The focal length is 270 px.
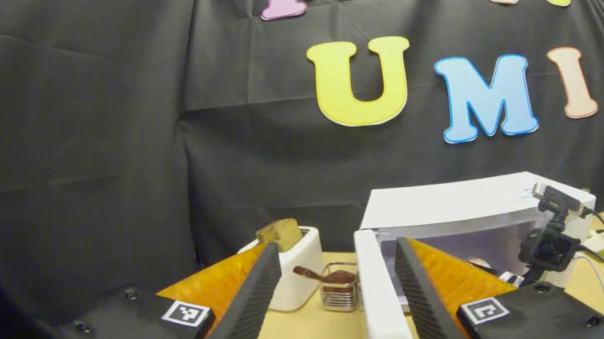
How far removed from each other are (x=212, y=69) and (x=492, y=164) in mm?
1083

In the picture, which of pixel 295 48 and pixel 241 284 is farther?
pixel 295 48

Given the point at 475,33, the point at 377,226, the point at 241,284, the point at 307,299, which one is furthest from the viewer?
the point at 475,33

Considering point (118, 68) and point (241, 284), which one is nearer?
point (241, 284)

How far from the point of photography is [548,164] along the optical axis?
25.73 inches

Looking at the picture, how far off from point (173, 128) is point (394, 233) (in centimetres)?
83.4

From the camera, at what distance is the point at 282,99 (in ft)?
2.85

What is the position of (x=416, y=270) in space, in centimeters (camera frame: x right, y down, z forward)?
(5.2, 5.8, 11.3)

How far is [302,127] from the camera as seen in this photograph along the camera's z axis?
858mm

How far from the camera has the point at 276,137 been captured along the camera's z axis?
87.9cm

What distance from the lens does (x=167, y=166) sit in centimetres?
87.1

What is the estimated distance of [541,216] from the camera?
0.33 meters

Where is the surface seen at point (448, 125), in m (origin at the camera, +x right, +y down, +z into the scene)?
(0.467, -0.146, 0.757)

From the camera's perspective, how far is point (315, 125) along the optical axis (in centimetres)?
84.8

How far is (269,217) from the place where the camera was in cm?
91.9

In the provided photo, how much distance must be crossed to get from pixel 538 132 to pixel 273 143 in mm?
938

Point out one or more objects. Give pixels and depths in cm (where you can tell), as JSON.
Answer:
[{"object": "small glass jar", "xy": [338, 292]}, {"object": "white toaster", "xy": [288, 295], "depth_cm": 54.8}]

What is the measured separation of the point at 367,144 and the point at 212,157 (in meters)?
0.55
